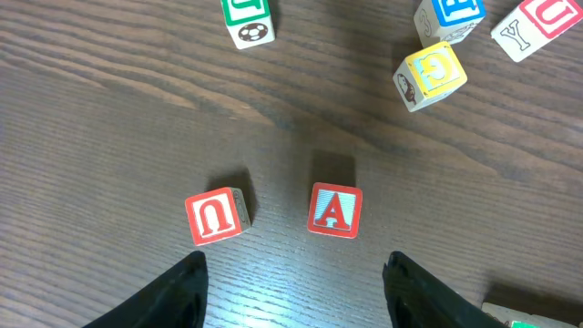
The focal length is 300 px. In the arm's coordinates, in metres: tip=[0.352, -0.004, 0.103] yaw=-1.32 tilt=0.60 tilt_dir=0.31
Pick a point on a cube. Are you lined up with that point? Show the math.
Cube: at (430, 76)
Spot straight below the gripper: (297, 235)
Error right in the image: about 0.083 m
Error up in the image: about 0.101 m
Image right, in the arm's axes = (cos(yaw), sin(yaw)) = (cos(-1.32), sin(-1.32)) = (0.248, -0.969)
Image up, in the arm's axes = (-sin(yaw), cos(yaw)) = (0.969, 0.248)
Move = error right * image right + error up * image up = 0.083 * (0.248, -0.969) + 0.101 * (0.969, 0.248) = (0.118, -0.055) m
Target = tip + move = (0.352, -0.004) + (0.118, -0.055) = (0.470, -0.059) m
Length of the move = sqrt(0.118^2 + (-0.055)^2) = 0.130 m
Lined up (within 0.02 m)? 0.130 >= 0.02, so no
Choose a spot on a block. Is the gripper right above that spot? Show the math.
Block: at (541, 18)
Spot straight below the gripper: (297, 235)
Error right in the image: about 0.152 m
Error up in the image: about 0.139 m
Image right, in the arm's axes = (cos(yaw), sin(yaw)) = (cos(-1.32), sin(-1.32)) = (0.248, -0.969)
Image up, in the arm's axes = (-sin(yaw), cos(yaw)) = (0.969, 0.248)
Move = error right * image right + error up * image up = 0.152 * (0.248, -0.969) + 0.139 * (0.969, 0.248) = (0.172, -0.113) m
Target = tip + move = (0.352, -0.004) + (0.172, -0.113) = (0.524, -0.117) m
Length of the move = sqrt(0.172^2 + (-0.113)^2) = 0.206 m
Lined up (within 0.02 m)? 0.206 >= 0.02, so no
